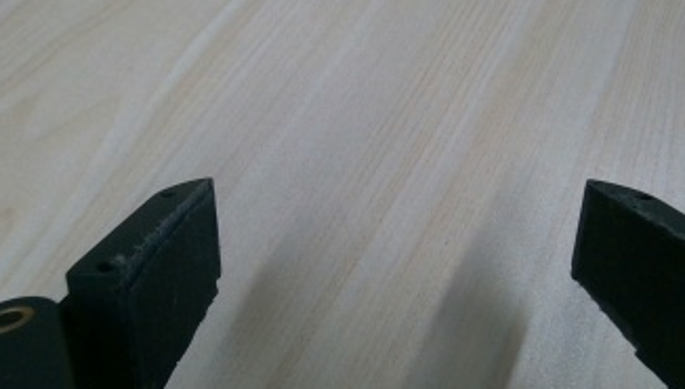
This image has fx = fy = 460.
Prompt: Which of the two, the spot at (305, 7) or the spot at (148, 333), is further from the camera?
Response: the spot at (305, 7)

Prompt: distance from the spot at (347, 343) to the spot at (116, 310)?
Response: 6.3cm

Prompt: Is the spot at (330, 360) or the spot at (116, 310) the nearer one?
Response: the spot at (116, 310)

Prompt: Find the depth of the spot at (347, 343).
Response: 11.5cm

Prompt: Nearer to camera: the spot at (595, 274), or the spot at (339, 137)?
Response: the spot at (595, 274)

